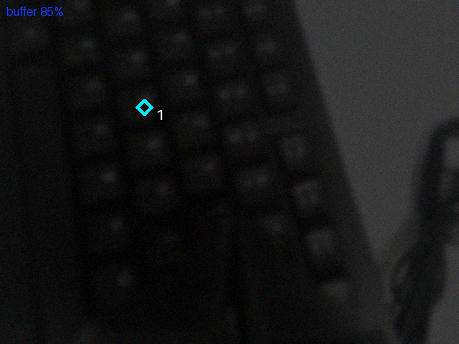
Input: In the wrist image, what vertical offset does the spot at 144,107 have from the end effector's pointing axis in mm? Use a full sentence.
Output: For the arm to point straight at the spot at 144,107, its up/down shift in the gripper's own frame is 43 mm up.
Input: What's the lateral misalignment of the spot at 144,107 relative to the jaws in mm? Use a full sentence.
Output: With respect to the gripper tips, the lateral displacement of the spot at 144,107 is 35 mm left.
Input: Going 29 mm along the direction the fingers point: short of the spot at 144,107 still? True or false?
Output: True
